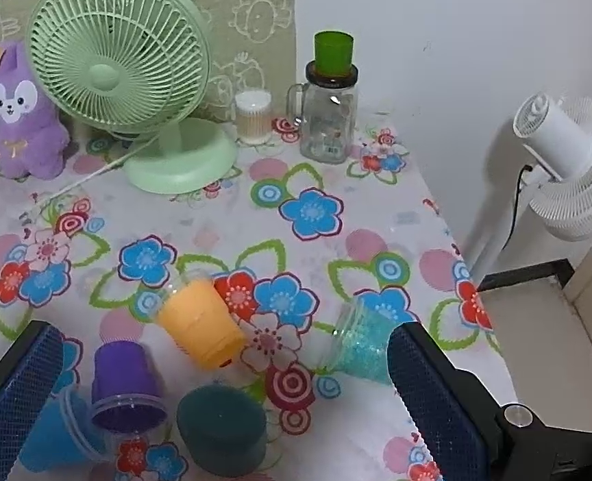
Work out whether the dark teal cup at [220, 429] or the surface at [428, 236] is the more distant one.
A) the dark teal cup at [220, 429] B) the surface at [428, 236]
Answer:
B) the surface at [428, 236]
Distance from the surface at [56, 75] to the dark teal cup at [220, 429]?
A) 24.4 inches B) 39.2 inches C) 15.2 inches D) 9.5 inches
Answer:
C) 15.2 inches
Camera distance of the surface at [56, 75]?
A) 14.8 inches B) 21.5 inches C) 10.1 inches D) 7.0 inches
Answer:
A) 14.8 inches
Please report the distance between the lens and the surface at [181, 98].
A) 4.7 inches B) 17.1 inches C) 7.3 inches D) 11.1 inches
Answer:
B) 17.1 inches
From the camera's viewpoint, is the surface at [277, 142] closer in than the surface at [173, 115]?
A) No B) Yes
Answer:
A) No
